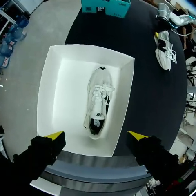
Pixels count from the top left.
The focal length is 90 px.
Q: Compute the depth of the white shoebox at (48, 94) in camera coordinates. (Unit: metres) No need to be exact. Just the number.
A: 0.32
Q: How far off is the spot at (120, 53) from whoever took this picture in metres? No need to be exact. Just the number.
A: 0.26
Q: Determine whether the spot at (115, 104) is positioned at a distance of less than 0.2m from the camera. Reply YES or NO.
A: NO.
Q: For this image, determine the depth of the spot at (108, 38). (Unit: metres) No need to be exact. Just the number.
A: 0.39
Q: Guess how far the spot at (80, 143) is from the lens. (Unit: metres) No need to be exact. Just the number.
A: 0.34
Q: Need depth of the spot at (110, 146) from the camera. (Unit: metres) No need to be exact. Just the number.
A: 0.32
